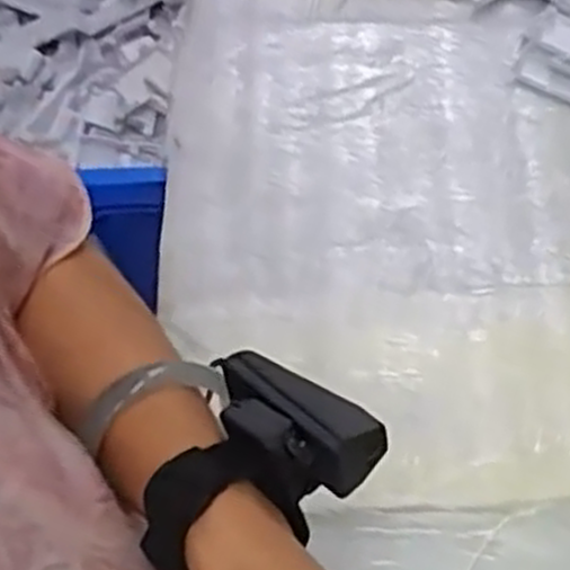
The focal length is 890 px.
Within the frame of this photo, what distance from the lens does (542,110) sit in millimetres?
756

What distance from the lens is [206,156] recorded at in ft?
2.489

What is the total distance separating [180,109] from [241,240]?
0.488 ft

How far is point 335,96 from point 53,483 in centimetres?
53.9

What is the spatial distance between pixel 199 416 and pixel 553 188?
448mm

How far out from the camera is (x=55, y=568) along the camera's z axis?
30.2cm

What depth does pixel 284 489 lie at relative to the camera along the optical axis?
13.26 inches

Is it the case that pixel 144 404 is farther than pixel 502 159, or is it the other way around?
pixel 502 159

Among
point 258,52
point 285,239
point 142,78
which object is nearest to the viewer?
point 285,239

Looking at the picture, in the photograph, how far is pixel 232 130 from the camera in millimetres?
772

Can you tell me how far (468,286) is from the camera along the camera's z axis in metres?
0.670

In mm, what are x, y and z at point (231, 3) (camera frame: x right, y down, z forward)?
(-44, -248, 860)

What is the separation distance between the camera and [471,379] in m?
0.616

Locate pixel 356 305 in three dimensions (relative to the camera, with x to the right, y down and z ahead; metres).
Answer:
(0.054, 0.017, 0.666)

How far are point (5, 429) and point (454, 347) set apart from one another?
400 millimetres

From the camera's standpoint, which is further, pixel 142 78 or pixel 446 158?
pixel 142 78

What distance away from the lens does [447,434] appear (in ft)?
1.970

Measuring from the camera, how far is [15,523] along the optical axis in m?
0.292

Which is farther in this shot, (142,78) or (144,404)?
(142,78)

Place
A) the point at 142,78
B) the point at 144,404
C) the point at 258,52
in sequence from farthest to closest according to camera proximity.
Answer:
the point at 142,78, the point at 258,52, the point at 144,404

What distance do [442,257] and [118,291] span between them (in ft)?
1.107

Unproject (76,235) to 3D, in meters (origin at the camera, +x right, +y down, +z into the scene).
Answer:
(-0.091, -0.020, 0.413)

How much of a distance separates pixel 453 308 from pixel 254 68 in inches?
11.56
